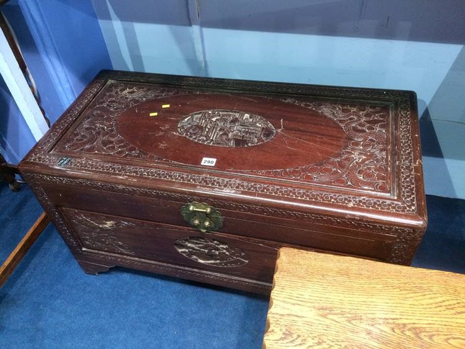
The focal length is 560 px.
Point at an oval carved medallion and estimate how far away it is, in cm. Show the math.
Location: (226, 128)
Edge pixels: (178, 125), (274, 131)
Size in the image = √((274 - 178)² + (131 - 125)²) = 96 px
Physical size ≈ 25.5 cm
Depth = focal length × physical size / size in the image = 560 × 25.5 / 96 = 148.8 cm
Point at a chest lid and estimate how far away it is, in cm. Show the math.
Location: (244, 142)
Edge pixels: (52, 126), (418, 158)
Size in the image = √((418 - 52)² + (158 - 126)²) = 367 px
Physical size ≈ 93.9 cm
Depth = focal length × physical size / size in the image = 560 × 93.9 / 367 = 143.3 cm
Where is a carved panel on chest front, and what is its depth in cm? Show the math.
Location: (211, 251)
Edge pixels: (174, 243), (248, 260)
Size in the image = √((248 - 174)² + (260 - 243)²) = 76 px
Physical size ≈ 20.0 cm
Depth = focal length × physical size / size in the image = 560 × 20.0 / 76 = 147.4 cm
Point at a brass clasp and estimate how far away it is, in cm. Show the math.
Location: (202, 216)
Edge pixels: (181, 208), (222, 225)
Size in the image = √((222 - 181)² + (225 - 208)²) = 44 px
Physical size ≈ 10.8 cm
Depth = focal length × physical size / size in the image = 560 × 10.8 / 44 = 137.5 cm
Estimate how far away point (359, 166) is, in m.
1.348
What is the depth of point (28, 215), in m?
1.929
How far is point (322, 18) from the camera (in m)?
1.568
